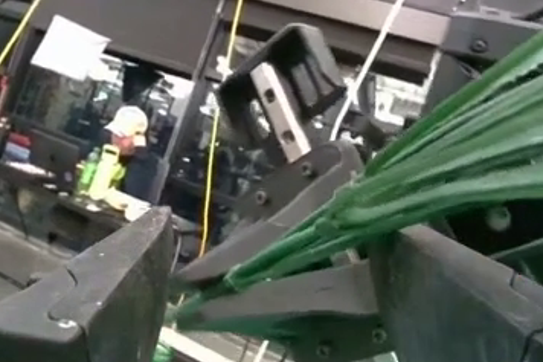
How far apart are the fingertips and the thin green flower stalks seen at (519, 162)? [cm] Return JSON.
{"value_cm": 5.2}
